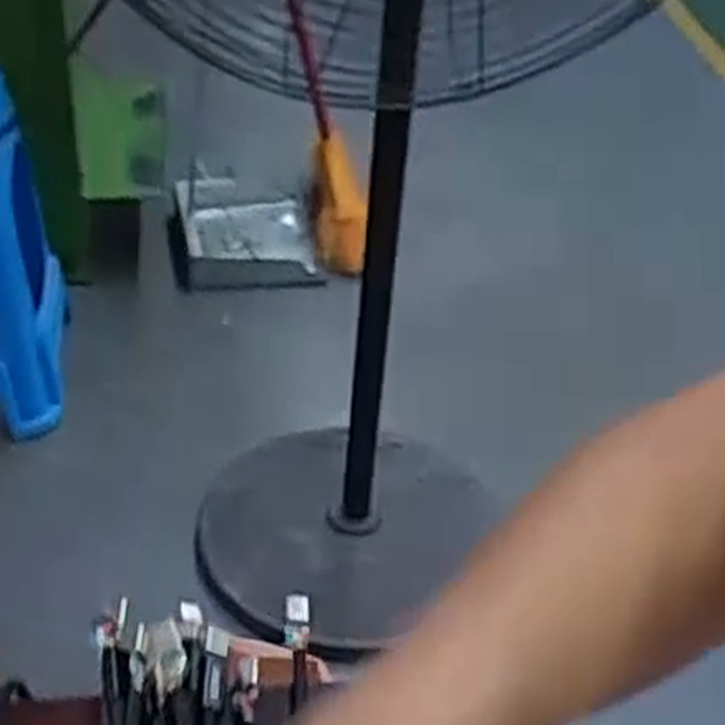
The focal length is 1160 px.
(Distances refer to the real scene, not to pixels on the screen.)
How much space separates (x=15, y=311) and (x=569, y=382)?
2.641 ft

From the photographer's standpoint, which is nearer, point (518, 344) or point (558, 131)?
point (558, 131)

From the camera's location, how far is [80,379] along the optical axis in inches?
71.12

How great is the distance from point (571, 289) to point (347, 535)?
17.00 inches

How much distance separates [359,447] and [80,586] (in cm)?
46.0

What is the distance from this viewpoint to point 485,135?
1.234 metres

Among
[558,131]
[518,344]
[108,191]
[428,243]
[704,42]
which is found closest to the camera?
[704,42]

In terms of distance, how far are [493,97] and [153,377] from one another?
0.843m

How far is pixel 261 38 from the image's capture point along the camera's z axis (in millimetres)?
2130

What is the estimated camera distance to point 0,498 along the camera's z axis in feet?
5.454

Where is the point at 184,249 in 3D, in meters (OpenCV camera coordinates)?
(-0.335, -0.212, 2.189)

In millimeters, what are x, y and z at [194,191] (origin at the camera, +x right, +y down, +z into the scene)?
(-338, -343, 2351)

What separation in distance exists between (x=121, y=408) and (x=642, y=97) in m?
0.951

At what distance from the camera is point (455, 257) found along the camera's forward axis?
1458mm

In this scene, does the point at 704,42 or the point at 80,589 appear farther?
the point at 80,589

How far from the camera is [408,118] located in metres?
1.211

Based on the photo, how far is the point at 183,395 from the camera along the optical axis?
5.868 feet

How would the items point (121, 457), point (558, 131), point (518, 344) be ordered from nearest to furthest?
point (558, 131), point (518, 344), point (121, 457)

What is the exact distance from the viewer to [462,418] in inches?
65.99

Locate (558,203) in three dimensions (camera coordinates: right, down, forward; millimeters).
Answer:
(222, -180, 1356)

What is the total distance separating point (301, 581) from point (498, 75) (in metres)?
0.675

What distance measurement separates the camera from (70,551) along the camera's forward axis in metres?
1.677

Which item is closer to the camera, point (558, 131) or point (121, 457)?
point (558, 131)
